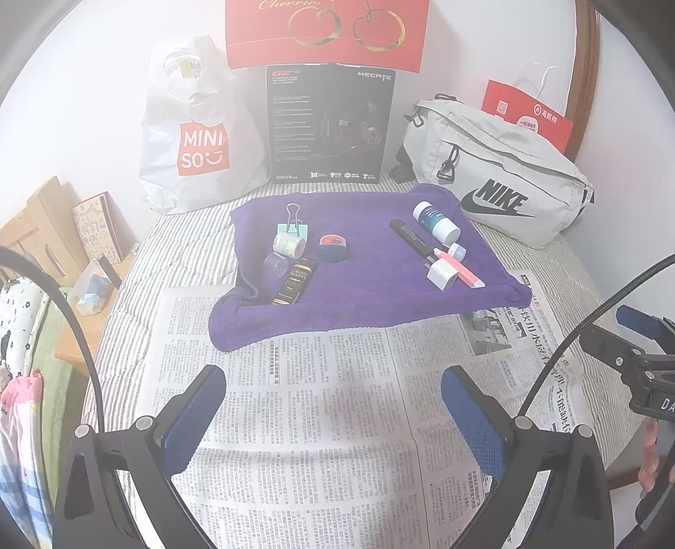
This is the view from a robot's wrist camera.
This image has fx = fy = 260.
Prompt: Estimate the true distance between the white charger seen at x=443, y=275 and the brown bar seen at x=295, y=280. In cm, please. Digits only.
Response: 17.5

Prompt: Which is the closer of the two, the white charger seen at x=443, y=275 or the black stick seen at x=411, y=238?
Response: white charger

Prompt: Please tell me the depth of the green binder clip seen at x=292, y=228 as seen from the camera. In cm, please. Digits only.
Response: 34.1

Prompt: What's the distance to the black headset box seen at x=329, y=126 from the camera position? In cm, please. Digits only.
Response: 37.8

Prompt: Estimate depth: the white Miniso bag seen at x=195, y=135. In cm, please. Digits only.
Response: 29.1

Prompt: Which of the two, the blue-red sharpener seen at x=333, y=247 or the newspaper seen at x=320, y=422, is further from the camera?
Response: blue-red sharpener

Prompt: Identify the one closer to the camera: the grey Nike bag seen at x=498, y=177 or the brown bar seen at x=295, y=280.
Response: brown bar

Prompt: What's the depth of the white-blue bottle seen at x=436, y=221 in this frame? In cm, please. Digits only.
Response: 34.8

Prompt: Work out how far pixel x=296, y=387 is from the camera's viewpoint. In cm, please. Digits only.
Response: 23.0

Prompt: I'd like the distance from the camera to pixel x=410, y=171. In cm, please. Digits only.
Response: 48.6

